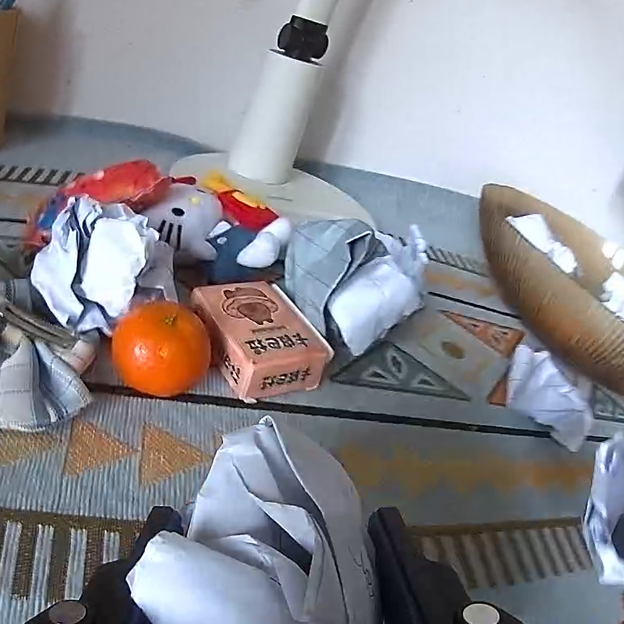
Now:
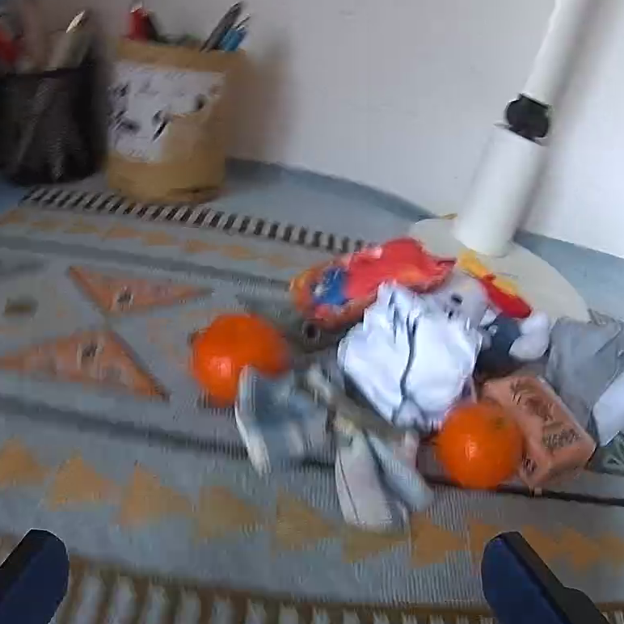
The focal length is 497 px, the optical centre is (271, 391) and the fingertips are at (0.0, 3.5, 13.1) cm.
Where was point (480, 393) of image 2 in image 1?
[185, 299]
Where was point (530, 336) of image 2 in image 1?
[260, 242]
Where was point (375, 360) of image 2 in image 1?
[53, 267]
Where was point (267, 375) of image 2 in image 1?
out of view
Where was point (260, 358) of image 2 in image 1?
out of view
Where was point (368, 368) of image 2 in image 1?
[49, 277]
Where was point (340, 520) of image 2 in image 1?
out of view
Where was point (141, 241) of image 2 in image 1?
out of view
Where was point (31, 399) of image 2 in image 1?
out of view
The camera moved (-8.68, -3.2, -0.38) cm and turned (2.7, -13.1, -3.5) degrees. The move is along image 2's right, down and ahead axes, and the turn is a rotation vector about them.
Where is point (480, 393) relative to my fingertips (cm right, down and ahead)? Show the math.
Match in image 1: (185, 299)
Lens distortion: too large to triangulate
Estimated depth ≈ 23.0 cm
Right of the camera ≈ 10.3 cm
Down from the camera ≈ 0.1 cm
Offset = (right, down, depth) − fingertips = (10.3, 0.1, 23.0) − (0.0, 3.5, 13.1) = (10.3, -3.4, 9.9) cm
Would closing now pinch that exact spot? no
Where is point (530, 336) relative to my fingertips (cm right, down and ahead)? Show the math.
Match in image 1: (260, 242)
Lens distortion: too large to triangulate
Estimated depth ≈ 24.6 cm
Right of the camera ≈ 14.3 cm
Down from the camera ≈ -3.0 cm
Offset = (right, down, depth) − fingertips = (14.3, -3.0, 24.6) − (0.0, 3.5, 13.1) = (14.3, -6.5, 11.5) cm
Would closing now pinch that exact spot? no
